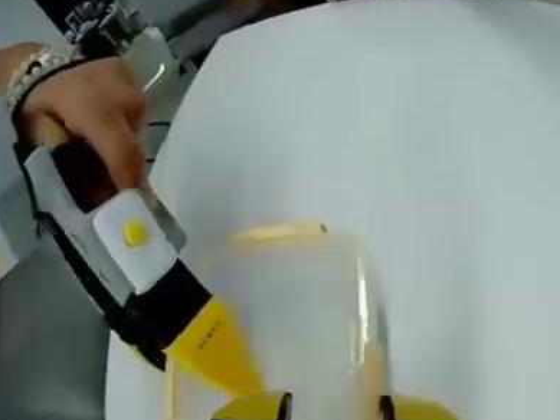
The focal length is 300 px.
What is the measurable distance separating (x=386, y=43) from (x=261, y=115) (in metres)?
0.19

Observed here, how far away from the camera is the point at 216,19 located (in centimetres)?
129.7

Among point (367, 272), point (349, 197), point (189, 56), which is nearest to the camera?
point (367, 272)

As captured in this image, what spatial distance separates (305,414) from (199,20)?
1631mm

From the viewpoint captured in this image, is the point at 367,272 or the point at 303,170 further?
the point at 303,170

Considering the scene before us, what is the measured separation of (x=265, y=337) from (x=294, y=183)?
0.440 ft

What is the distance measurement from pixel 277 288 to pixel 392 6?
484 mm

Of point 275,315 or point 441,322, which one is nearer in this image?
point 441,322

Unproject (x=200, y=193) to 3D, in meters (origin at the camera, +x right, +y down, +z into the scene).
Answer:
(-0.084, -0.019, 0.316)

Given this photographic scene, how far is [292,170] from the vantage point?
28.0cm

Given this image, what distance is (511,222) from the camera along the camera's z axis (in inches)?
7.04

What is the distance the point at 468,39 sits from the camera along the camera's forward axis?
305 millimetres

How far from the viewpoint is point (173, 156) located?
0.38 meters

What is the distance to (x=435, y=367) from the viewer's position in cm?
15.4

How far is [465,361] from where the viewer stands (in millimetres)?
148

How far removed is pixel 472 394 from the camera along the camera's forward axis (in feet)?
0.44

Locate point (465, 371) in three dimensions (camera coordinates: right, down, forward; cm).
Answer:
(11.5, 9.9, 14.4)
